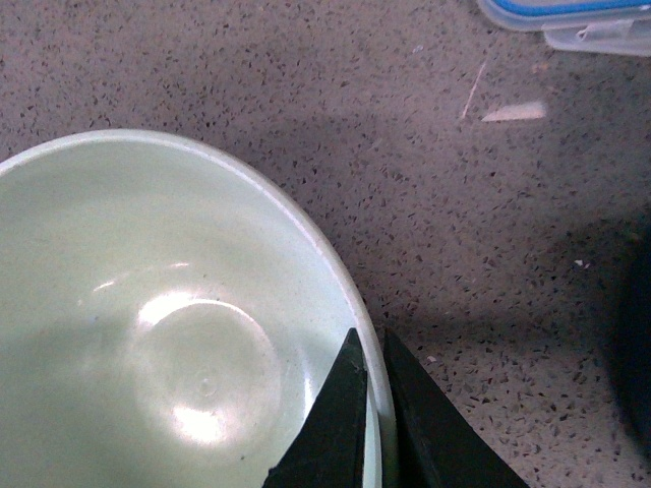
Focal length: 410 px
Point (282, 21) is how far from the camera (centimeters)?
17.0 centimetres.
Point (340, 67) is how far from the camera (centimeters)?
16.2 centimetres.
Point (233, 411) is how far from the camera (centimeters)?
13.2 centimetres.
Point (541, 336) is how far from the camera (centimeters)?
13.2 centimetres.
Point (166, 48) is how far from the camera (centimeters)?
17.2 centimetres.
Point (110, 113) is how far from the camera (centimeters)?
16.6 centimetres.
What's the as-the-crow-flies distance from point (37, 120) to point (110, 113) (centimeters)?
3.2 centimetres.
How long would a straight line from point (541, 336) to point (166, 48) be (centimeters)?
18.4 centimetres.
